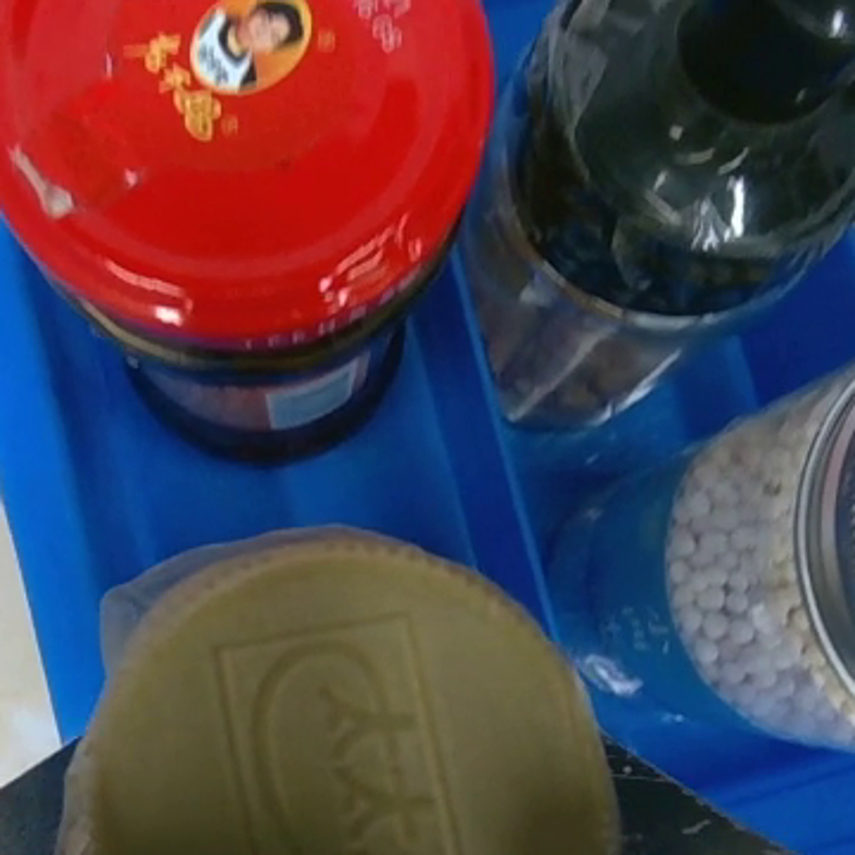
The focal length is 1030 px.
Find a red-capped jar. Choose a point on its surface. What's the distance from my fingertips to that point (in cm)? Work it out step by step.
Where the fingertips would meet: pixel (349, 680), depth ≈ 14.9 cm
Red-capped jar: pixel (231, 124), depth ≈ 12.3 cm
Forward = object depth - fingertip depth = 12.3 - 14.9 = -2.6 cm
Right of the fingertips ≈ -1.4 cm
Down from the fingertips ≈ -7.0 cm
Distance = sqrt(forward^2 + right^2 + down^2) = sqrt((-2.6)^2 + (-1.4)^2 + (-7.0)^2) = 7.6 cm
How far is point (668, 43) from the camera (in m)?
0.149
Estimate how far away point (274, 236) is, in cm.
12.4
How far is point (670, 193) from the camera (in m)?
0.153
